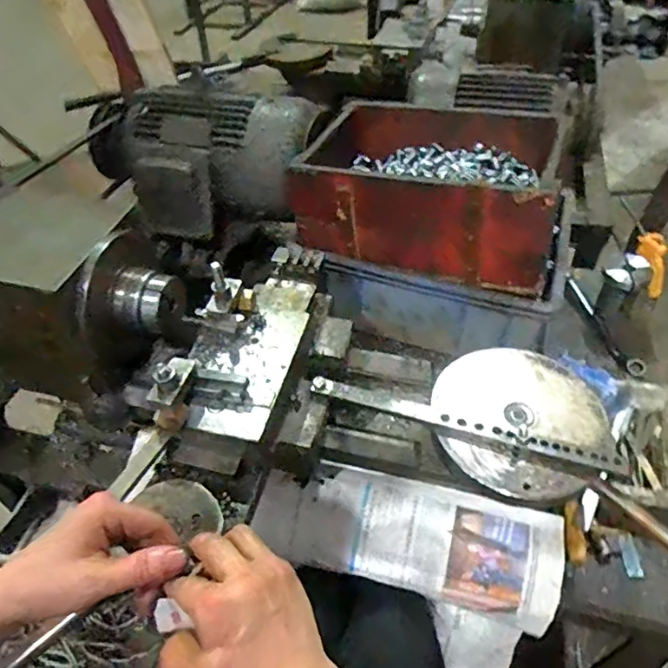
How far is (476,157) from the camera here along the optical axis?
82.7cm

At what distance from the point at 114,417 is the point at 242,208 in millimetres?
373

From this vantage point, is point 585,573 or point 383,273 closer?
point 585,573

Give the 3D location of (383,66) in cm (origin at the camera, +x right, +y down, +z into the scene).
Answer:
(11.5, -61.7, 123.7)

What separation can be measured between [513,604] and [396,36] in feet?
4.325

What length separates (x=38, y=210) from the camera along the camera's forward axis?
0.716m

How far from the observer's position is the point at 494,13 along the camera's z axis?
122.2cm

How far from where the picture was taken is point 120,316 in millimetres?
602

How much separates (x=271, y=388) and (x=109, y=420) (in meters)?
0.245

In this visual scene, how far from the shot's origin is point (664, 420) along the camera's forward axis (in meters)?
0.726

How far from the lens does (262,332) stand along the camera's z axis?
24.02 inches

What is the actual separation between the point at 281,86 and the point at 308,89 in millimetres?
73

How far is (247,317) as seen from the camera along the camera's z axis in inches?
24.14

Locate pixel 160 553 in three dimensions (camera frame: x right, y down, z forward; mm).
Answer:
(-110, 140, 342)

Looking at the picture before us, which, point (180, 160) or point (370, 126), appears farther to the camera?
point (370, 126)

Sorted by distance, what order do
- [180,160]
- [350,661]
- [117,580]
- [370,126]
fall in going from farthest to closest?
1. [370,126]
2. [180,160]
3. [350,661]
4. [117,580]

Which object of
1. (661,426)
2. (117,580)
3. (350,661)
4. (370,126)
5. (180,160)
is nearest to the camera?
(117,580)

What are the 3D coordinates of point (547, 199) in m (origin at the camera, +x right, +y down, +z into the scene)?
(0.255, -0.161, 0.640)

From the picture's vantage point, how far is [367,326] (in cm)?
85.4

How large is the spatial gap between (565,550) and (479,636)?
0.708 feet

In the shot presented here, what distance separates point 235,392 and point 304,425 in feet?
0.298

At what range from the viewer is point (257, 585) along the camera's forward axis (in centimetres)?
29.6

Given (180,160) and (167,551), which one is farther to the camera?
(180,160)
